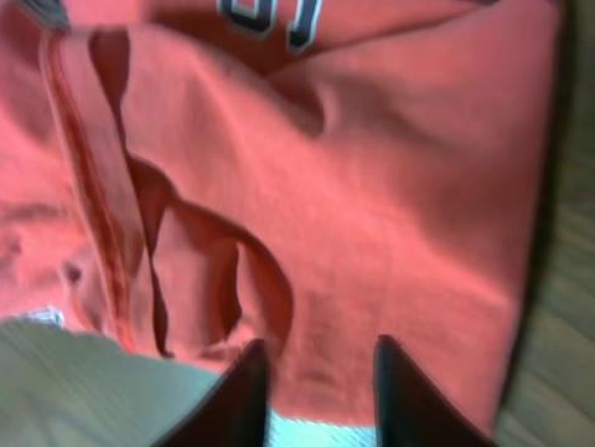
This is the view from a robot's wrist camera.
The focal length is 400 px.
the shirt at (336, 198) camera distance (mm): 156
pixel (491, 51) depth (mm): 136
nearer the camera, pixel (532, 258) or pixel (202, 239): pixel (532, 258)
